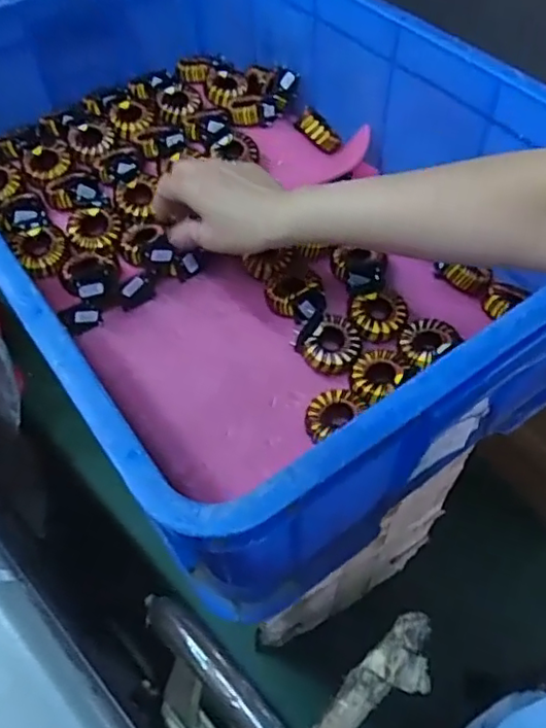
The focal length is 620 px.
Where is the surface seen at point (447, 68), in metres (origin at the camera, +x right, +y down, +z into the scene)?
(0.150, -0.254, 0.528)

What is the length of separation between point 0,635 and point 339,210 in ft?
1.062

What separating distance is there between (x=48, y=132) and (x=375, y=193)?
43.1 centimetres

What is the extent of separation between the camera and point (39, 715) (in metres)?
0.196

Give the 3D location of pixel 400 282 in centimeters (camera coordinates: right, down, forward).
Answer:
(11.9, -7.6, 58.0)

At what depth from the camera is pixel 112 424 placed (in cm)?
32.4

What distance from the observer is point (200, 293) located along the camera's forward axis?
59.1cm

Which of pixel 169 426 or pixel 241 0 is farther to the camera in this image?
pixel 241 0

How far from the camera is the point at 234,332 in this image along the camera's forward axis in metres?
0.565

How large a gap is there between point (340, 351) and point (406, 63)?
0.277m

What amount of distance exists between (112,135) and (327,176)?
0.776ft

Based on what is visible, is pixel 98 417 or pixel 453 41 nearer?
pixel 98 417

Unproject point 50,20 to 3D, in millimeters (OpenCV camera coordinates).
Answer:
(-238, -368, 661)

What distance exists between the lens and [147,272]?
0.561m

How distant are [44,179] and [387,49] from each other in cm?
36.4

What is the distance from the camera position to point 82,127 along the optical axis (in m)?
0.670

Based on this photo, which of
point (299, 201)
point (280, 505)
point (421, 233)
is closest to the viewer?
point (280, 505)

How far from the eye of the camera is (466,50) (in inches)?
20.03

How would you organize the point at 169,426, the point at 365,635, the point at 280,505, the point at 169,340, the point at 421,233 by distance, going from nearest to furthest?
1. the point at 280,505
2. the point at 421,233
3. the point at 169,426
4. the point at 169,340
5. the point at 365,635

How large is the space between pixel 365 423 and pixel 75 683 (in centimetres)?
17.3

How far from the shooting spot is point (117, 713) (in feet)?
0.675

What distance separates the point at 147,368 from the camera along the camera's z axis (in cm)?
53.9
